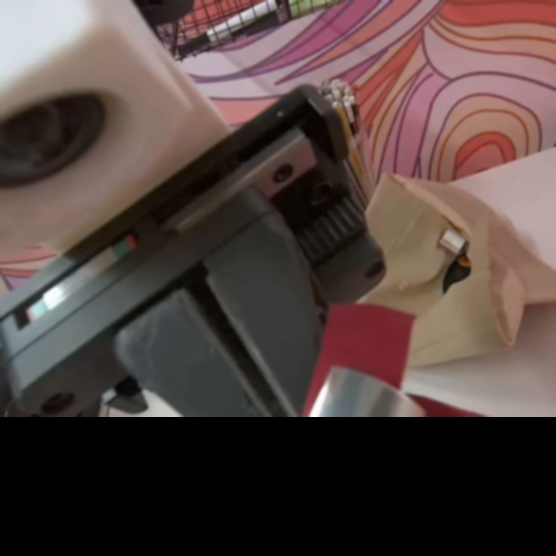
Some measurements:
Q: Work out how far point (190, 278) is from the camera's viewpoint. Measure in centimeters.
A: 12.7 cm
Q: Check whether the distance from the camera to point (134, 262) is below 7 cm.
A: No
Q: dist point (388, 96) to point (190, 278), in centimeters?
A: 59.0 cm
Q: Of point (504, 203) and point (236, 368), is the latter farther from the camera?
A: No
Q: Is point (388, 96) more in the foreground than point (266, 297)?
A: No
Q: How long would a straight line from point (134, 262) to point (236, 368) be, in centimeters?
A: 3.9 cm
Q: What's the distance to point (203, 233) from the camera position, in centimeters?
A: 12.9 cm
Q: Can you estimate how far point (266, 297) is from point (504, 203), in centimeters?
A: 56.1 cm
